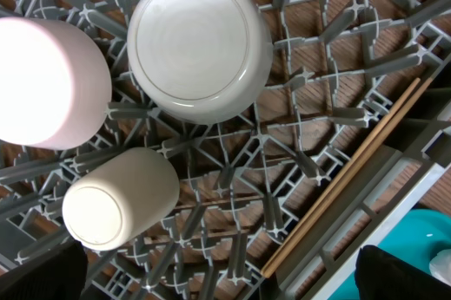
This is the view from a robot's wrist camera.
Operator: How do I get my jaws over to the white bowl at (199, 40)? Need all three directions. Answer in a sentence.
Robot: The white bowl at (199, 40) is 0.016 metres to the left, 0.059 metres up and 0.143 metres forward.
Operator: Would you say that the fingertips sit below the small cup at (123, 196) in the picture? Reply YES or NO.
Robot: YES.
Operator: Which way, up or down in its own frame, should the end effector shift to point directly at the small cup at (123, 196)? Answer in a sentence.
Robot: For pointing at the small cup at (123, 196), the required vertical shift in the tool frame is down.
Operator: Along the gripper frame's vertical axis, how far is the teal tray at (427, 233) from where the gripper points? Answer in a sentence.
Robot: The gripper's vertical error to the teal tray at (427, 233), expressed in its own frame, is 0.129 metres down.
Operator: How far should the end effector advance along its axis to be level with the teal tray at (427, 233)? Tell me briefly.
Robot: Something like 0.157 metres.
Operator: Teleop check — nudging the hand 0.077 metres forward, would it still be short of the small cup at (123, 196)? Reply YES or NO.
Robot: YES.
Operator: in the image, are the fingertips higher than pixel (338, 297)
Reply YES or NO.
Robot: YES.
